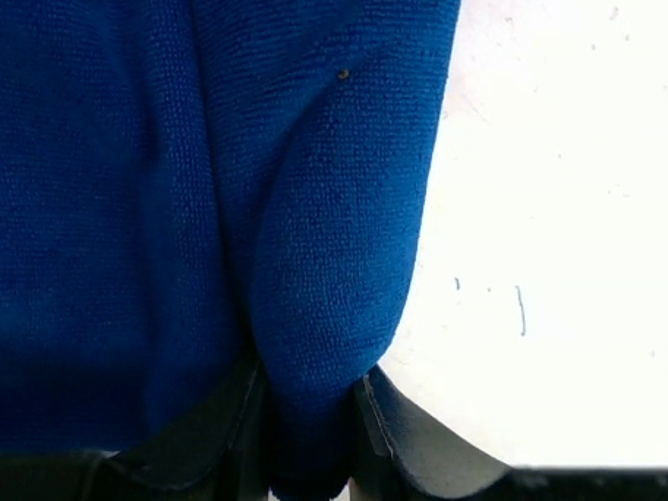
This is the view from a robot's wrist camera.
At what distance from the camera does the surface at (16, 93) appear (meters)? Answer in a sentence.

The camera sees the surface at (16, 93) at a depth of 0.116 m.

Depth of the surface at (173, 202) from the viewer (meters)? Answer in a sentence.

The surface at (173, 202) lies at roughly 0.125 m from the camera.

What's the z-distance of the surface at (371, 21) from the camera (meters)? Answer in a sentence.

Seen from the camera, the surface at (371, 21) lies at a depth of 0.120 m.

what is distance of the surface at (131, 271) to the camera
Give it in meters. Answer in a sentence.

From the viewpoint of this photo, the surface at (131, 271) is 0.130 m away.

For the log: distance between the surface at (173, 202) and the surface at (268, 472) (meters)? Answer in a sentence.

The real-world distance between the surface at (173, 202) and the surface at (268, 472) is approximately 0.063 m.

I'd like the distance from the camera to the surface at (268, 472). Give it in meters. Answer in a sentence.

From the lens, the surface at (268, 472) is about 0.125 m away.

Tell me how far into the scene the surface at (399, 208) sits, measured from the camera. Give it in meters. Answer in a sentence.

Judging by eye, the surface at (399, 208) is 0.123 m from the camera.

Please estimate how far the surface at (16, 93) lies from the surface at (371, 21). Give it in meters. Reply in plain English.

Straight-line distance, the surface at (16, 93) to the surface at (371, 21): 0.073 m.

